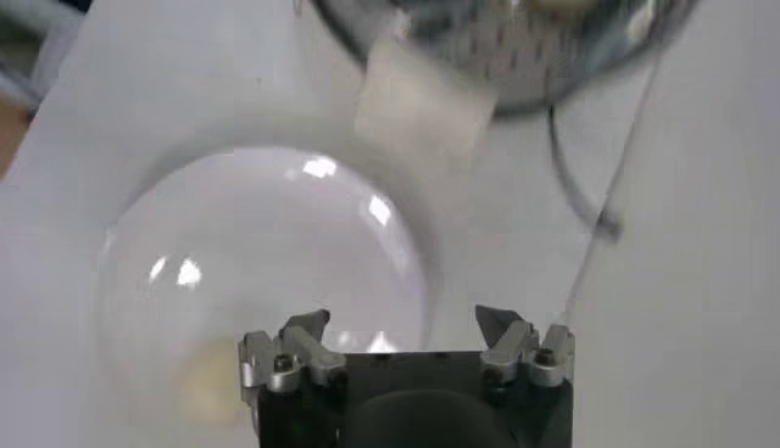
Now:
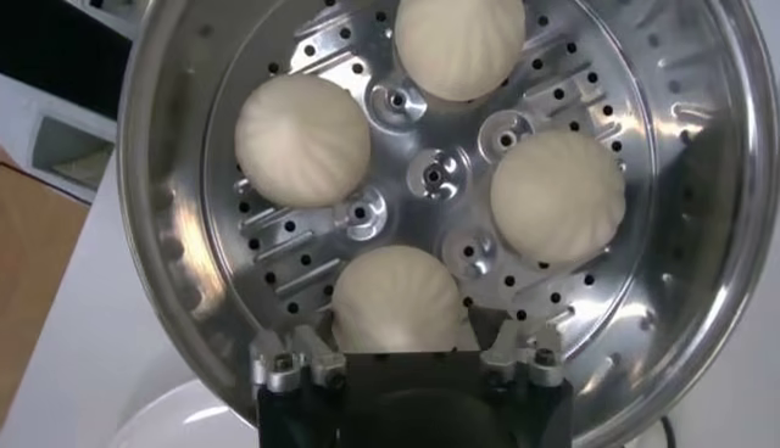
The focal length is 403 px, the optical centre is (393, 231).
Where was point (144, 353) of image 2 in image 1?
[157, 140]
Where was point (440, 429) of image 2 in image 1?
on the gripper
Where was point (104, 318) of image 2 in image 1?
[113, 100]
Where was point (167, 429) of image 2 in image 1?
[185, 208]
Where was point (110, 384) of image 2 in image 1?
[118, 168]
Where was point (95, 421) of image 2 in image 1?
[100, 206]
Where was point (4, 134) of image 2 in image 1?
out of view
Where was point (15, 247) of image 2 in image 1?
out of view
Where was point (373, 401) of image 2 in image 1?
on the gripper
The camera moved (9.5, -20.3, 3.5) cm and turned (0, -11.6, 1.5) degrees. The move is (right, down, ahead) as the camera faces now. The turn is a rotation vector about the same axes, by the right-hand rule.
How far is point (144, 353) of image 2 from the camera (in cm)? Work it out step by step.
Same point in image 1: (157, 140)
Lens distortion: small
Without the rotation = (157, 140) rotated by (0, 11.6, -1.5) degrees = (254, 153)
Disparity in y = 153 - 353 = -200 px
Pixels from centre = 153 - 231 = -78 px
Depth = (focal length * move down - pixels from centre * move ahead) / disparity = (403 * (-20.3) - (-78) * 3.5) / (-200) = (-8180.9 - (-273)) / (-200) = -7907.9 / (-200) = 39.5 cm
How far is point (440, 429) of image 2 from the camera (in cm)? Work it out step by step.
Same point in image 1: it moves with the camera, so can't triangulate
Depth ~ 12.4 cm
